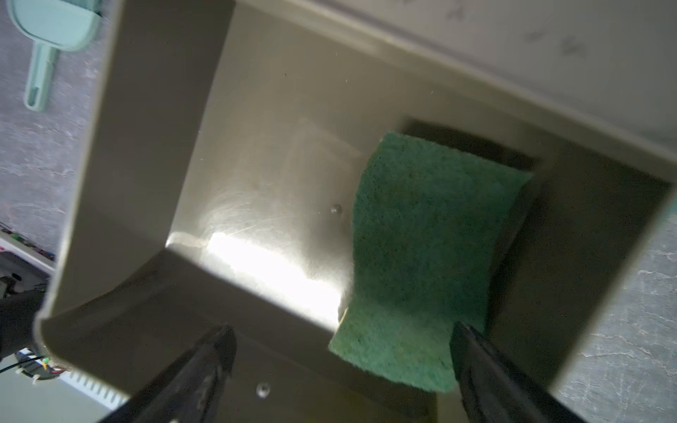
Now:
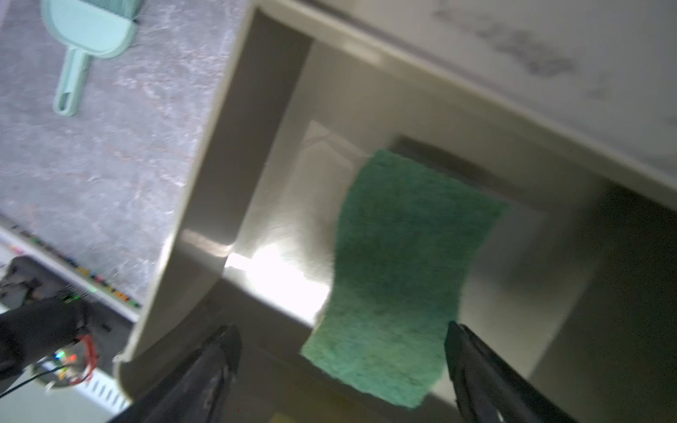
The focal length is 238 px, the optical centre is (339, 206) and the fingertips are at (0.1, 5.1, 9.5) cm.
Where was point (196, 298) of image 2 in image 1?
[134, 265]
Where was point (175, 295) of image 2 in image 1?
[101, 256]
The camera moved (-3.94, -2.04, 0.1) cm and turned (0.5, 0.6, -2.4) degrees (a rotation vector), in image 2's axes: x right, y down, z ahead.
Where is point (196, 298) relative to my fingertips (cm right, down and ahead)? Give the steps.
Match in image 1: (134, 265)
Lens distortion: small
Corrected for the turn = (134, 265) rotated by (-0.5, -0.6, 2.4) degrees = (127, 259)
Parallax in x = 127 - 196 = -69 px
Pixels from centre = 127 - 339 = -212 px
Depth = (focal length * move right - pixels from centre * move ahead) / parallax = (238 * (-3.94) - (-212) * 0.1) / (-69) = (-937.72 - (-21.2)) / (-69) = -916.52 / (-69) = 13.3 cm
Right of the camera ~ -8.0 cm
Down from the camera ~ 4.8 cm
Offset = (right, down, depth) - fingertips = (-8.0, 4.8, 13.3) - (0.1, 5.1, 9.5) = (-8.1, -0.3, 3.8) cm
Is that point where the fingertips would close? no
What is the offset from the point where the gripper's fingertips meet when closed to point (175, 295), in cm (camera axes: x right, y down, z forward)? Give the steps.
Match in image 1: (101, 256)
Lens distortion: small
Corrected for the turn = (101, 256) rotated by (-0.5, -0.6, 2.4) degrees = (94, 249)
Parallax in x = 94 - 175 = -81 px
Pixels from centre = 94 - 339 = -245 px
Depth = (focal length * move right - pixels from centre * move ahead) / parallax = (238 * (-3.94) - (-245) * 0.1) / (-81) = (-937.72 - (-24.5)) / (-81) = -913.22 / (-81) = 11.3 cm
Right of the camera ~ -7.8 cm
Down from the camera ~ 4.0 cm
Offset = (right, down, depth) - fingertips = (-7.8, 4.0, 11.3) - (0.1, 5.1, 9.5) = (-7.9, -1.1, 1.8) cm
Is that point where the fingertips would close? no
